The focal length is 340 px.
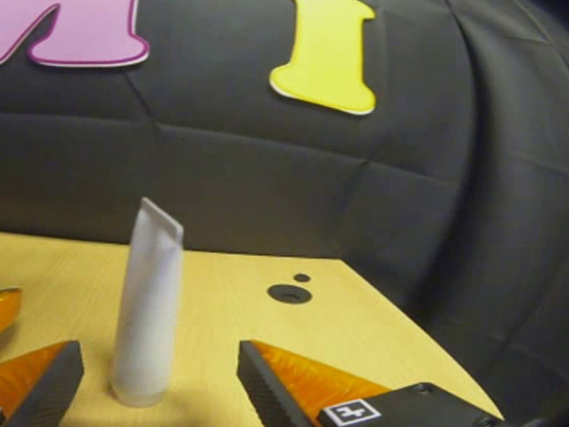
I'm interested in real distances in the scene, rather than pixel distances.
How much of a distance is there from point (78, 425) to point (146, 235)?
152 millimetres

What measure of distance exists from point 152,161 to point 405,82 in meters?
0.426

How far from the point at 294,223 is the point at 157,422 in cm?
37.5

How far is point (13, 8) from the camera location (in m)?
0.232

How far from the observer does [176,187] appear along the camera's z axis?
41.4 centimetres

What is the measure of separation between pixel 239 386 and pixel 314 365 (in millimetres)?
137

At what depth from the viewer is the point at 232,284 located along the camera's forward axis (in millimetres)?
395

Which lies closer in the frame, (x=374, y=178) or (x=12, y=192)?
(x=12, y=192)

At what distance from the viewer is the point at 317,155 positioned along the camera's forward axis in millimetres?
458

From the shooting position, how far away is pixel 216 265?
440mm

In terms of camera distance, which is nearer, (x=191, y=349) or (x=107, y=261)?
(x=191, y=349)

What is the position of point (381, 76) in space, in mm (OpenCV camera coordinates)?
(170, -232, 456)

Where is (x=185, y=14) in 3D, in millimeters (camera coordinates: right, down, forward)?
(-95, -286, 329)

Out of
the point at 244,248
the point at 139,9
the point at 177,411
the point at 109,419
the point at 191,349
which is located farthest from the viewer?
the point at 244,248

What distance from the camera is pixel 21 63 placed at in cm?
26.3

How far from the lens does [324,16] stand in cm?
39.6

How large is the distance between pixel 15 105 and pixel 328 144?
0.425 meters

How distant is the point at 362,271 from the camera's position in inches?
23.29

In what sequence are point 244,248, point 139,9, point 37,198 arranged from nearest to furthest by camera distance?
point 139,9 → point 37,198 → point 244,248

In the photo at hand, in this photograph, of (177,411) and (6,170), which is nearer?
(177,411)

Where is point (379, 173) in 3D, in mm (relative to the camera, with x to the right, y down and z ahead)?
(156, -71, 509)

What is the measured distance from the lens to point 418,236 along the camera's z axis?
597mm

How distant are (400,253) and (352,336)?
12.41 inches
